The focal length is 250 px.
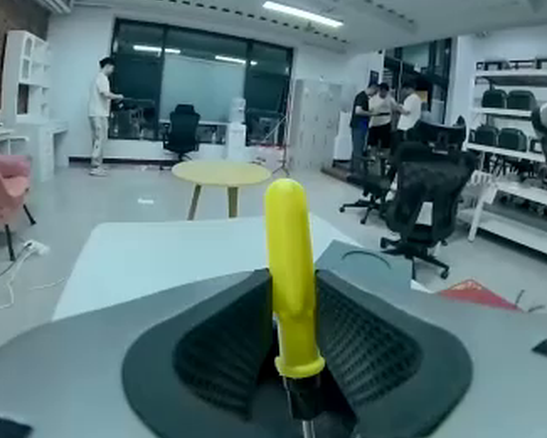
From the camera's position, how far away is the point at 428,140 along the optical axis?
139.2 cm

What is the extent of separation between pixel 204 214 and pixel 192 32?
3597 mm

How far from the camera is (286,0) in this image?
2921 mm

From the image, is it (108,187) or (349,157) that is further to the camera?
(349,157)

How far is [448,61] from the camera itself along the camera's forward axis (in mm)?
4876

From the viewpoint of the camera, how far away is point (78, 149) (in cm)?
357.1

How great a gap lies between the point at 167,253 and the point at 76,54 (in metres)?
4.72

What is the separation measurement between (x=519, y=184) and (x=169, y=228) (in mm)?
3597

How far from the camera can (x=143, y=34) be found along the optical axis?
11.640 ft

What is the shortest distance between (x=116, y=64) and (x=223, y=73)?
200.7 centimetres

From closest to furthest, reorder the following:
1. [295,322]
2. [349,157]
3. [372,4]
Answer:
[295,322]
[372,4]
[349,157]

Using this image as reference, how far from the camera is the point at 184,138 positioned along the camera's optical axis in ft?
13.47

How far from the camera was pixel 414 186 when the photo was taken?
156.3 centimetres

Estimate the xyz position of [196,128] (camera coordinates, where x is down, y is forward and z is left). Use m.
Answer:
(-1.508, 4.133, 1.373)

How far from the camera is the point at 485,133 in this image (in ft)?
7.55

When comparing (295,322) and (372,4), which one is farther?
(372,4)

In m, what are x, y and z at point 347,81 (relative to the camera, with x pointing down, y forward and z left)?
(-3.054, 5.005, -1.693)

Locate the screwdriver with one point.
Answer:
[286, 258]
